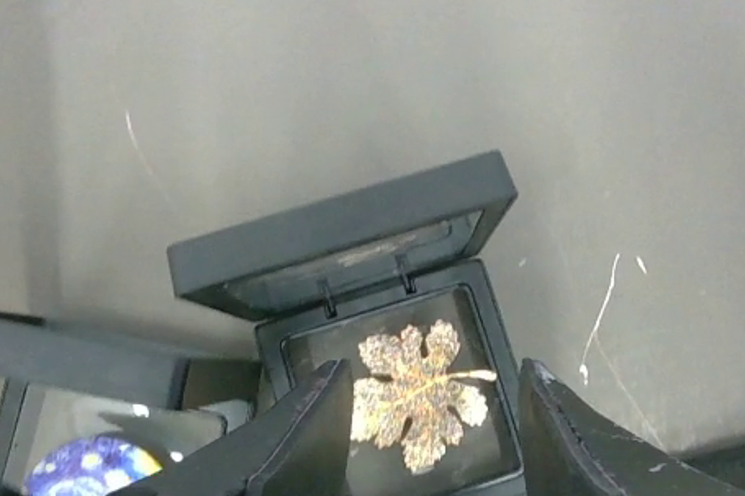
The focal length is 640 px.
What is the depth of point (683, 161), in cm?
20.4
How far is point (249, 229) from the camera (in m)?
0.122
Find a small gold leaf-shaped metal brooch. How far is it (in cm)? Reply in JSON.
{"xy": [410, 390], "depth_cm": 18.5}
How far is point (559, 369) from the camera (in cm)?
19.4
